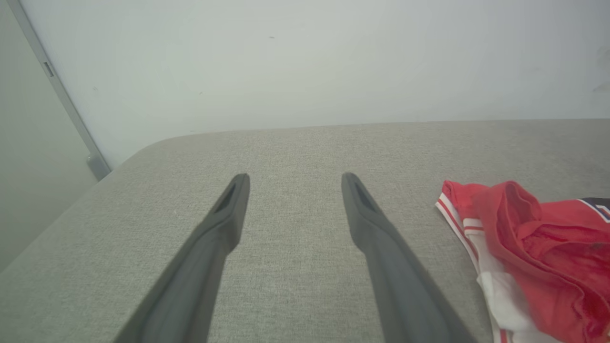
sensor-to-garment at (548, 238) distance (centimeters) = 16
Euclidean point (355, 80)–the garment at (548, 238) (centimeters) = 50
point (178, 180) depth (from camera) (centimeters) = 34
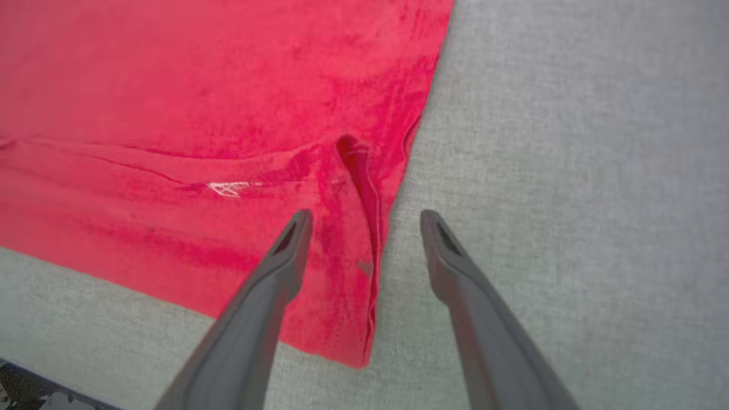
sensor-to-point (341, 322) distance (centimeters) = 13
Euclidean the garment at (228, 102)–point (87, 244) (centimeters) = 11
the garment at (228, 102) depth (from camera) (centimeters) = 15
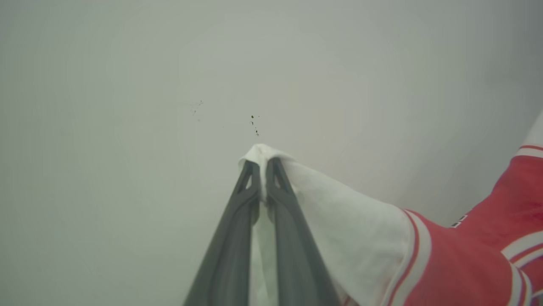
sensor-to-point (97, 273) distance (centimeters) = 33
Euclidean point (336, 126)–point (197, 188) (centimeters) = 31
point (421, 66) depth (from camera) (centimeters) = 45
